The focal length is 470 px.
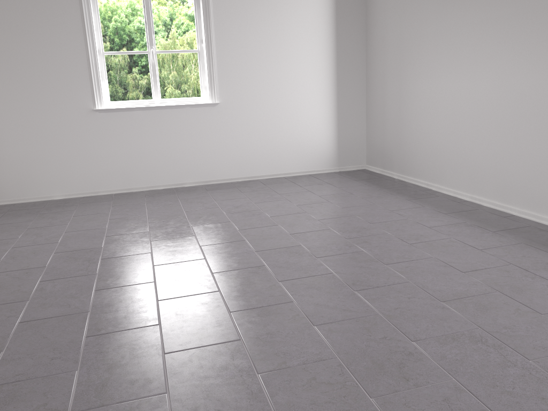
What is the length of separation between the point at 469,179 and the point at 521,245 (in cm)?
118

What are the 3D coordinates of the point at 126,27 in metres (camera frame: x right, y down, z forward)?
(-1.49, -1.80, 4.78)

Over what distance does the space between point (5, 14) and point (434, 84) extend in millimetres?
3904

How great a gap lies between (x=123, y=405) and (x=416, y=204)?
2.94m

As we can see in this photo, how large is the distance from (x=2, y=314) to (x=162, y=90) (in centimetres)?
329

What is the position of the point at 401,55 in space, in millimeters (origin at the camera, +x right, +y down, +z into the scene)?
(1247, -1466, 4636)

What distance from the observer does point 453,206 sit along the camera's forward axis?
12.2 ft

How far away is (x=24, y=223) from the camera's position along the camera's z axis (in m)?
3.86

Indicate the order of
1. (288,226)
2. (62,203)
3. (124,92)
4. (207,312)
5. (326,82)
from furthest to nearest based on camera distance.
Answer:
(326,82) > (124,92) > (62,203) > (288,226) > (207,312)

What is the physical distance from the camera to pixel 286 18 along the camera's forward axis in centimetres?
500

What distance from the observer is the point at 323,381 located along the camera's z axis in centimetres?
159

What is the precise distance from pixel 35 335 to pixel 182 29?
12.4ft

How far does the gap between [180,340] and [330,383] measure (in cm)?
65

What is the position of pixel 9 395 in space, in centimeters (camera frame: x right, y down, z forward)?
(-89, 64, 159)

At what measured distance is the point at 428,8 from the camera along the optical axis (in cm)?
414

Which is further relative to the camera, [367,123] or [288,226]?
[367,123]

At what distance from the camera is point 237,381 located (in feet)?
5.28

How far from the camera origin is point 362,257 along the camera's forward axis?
271 cm

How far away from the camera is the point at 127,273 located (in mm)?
2644

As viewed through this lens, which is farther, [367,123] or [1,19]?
[367,123]

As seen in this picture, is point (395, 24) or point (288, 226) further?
point (395, 24)

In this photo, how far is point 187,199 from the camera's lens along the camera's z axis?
4.43m

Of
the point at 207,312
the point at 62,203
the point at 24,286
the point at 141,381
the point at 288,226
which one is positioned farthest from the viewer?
the point at 62,203
